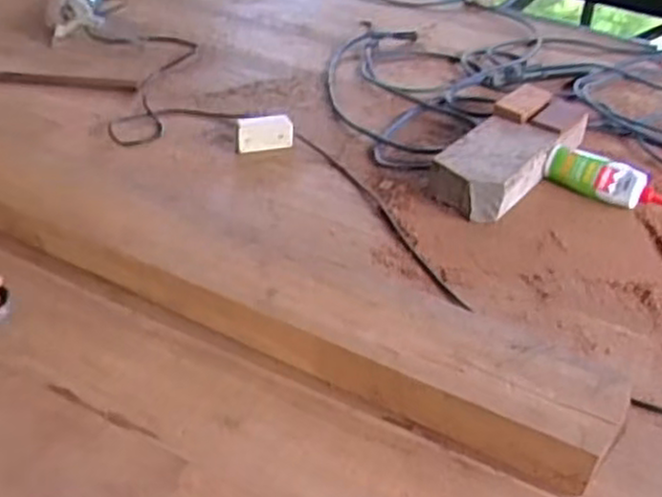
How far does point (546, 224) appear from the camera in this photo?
4.183 ft

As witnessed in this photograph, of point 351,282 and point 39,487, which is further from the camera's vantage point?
point 351,282

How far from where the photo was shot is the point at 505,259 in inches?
47.11

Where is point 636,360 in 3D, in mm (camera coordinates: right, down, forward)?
(417, 153, 1009)

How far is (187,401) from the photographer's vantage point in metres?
0.958

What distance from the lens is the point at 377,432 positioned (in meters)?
0.926

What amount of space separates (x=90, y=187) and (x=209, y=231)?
0.215 m

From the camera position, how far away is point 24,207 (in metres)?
1.171

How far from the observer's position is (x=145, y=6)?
6.412 feet

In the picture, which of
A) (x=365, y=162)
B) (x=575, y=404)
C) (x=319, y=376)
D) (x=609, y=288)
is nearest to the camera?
(x=575, y=404)

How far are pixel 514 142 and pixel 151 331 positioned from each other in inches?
28.10

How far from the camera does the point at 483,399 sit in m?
0.875

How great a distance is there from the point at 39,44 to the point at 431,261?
43.52 inches

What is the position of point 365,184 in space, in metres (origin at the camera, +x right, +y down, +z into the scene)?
(0.063, -0.113, 1.354)

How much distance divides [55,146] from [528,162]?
0.822 meters

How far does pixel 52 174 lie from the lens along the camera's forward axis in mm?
1206

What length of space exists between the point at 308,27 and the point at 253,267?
103.7 cm

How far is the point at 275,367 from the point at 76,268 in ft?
1.161

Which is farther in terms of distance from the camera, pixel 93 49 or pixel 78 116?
pixel 93 49

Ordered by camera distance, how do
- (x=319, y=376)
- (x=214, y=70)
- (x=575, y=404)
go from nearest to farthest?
(x=575, y=404) < (x=319, y=376) < (x=214, y=70)

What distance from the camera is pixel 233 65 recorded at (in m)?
1.726

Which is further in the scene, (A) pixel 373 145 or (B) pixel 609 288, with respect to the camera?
(A) pixel 373 145

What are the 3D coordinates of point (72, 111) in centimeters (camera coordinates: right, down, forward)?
(-49.1, -26.1, 151.6)
